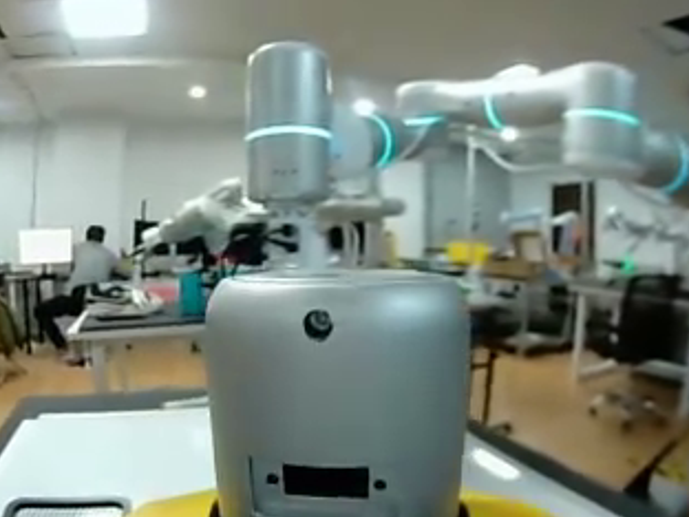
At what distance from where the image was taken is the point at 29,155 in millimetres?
4149

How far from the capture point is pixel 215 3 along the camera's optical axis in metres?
2.771

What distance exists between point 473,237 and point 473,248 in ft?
0.420

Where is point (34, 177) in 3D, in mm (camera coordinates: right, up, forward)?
(-3309, 927, 4172)

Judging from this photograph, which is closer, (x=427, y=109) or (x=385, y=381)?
(x=385, y=381)

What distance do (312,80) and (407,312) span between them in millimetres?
484

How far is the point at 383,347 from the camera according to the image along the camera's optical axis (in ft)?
0.228

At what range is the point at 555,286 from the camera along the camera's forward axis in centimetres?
452.3

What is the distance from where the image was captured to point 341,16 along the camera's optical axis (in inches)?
120.42

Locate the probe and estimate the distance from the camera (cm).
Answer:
(334, 500), 6.9 cm

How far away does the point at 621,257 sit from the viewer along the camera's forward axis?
324.1 cm

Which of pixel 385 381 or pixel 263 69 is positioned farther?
pixel 263 69

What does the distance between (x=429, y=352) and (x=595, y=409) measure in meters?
3.041

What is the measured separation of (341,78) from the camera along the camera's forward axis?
4275 mm

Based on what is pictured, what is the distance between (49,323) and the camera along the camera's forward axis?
3620 millimetres

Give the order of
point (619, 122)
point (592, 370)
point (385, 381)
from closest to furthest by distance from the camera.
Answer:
1. point (385, 381)
2. point (619, 122)
3. point (592, 370)

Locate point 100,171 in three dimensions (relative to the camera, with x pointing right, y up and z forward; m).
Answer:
(-2.578, 0.965, 4.436)

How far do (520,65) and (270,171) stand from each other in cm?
387.4
